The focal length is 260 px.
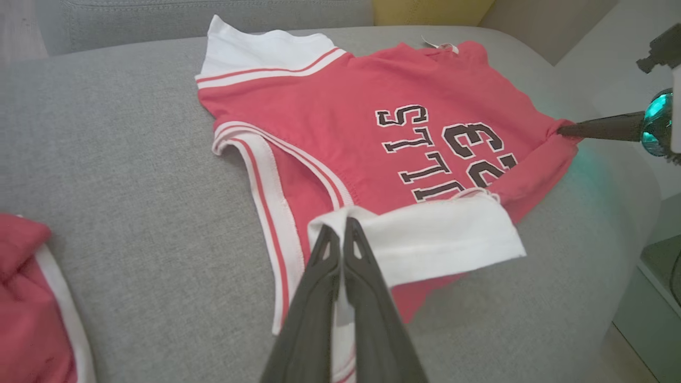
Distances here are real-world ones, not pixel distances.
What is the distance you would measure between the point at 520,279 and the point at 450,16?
61.8 centimetres

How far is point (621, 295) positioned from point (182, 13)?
2.156 ft

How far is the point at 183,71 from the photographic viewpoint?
228 millimetres

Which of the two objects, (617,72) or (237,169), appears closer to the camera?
(237,169)

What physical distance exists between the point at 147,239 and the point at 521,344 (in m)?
0.276

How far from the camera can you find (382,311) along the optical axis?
6.5 centimetres

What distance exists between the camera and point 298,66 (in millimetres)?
261

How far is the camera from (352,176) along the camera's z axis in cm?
19.8

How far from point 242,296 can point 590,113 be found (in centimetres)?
62.4

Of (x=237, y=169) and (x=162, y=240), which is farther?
(x=237, y=169)

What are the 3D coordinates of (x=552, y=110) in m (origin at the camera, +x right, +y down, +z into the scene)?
(0.324, -0.143, 0.386)

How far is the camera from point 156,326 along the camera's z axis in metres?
0.133

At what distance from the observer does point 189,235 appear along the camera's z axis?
0.517 feet

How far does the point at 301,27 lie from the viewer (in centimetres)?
45.6

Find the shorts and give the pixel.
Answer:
[31,309]

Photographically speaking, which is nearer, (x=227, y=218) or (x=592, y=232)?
(x=227, y=218)

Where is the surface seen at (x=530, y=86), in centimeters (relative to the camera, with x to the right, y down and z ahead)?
(30.3, -18.7, 40.5)

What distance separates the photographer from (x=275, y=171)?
18.1 centimetres
